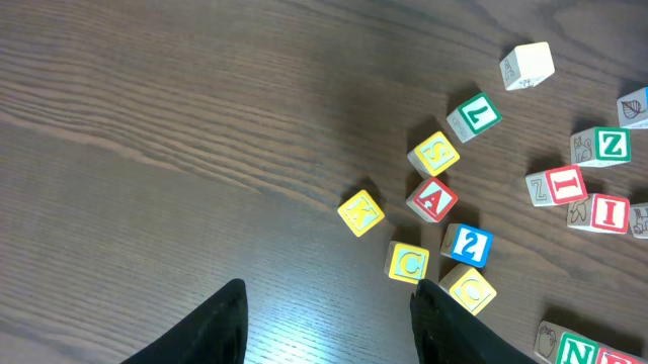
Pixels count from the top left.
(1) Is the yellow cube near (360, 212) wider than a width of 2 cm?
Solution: yes
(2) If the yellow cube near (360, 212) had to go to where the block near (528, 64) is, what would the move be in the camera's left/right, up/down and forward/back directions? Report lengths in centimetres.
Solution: right 15.0, then up 13.2, then forward 0.9
